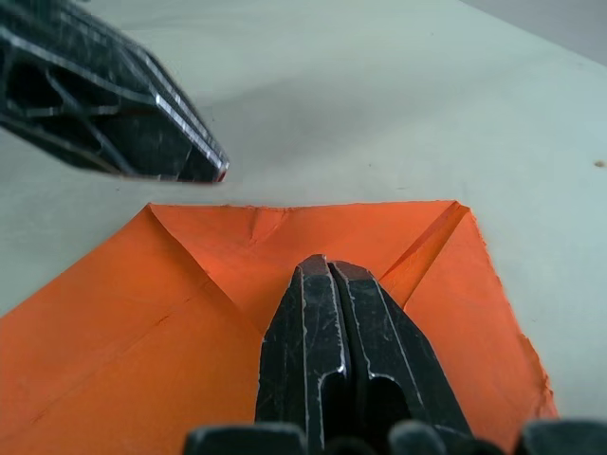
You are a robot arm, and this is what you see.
Prompt: Find the distance between pixel [167, 78] and the camera.
Response: 3.1 inches

Prompt: What's the z-distance of pixel [432, 263] from the camera?
Response: 4.4 inches

Prompt: From the viewpoint of this shot, is pixel [335, 165] under 4.5 inches away?
Response: No

Prompt: What's the camera's distance to pixel [481, 397]?
Response: 3.4 inches

Prompt: Pixel [65, 412] — depth?
Response: 3.4 inches

Prompt: Along the viewing direction, how far away is pixel [397, 201]?
Response: 5.1 inches

Prompt: Find the distance between pixel [397, 201] and pixel [65, 412].
Response: 4.4 inches

Prompt: Calculate the distance from pixel [167, 78] to pixel [191, 114].
Response: 0.3 inches

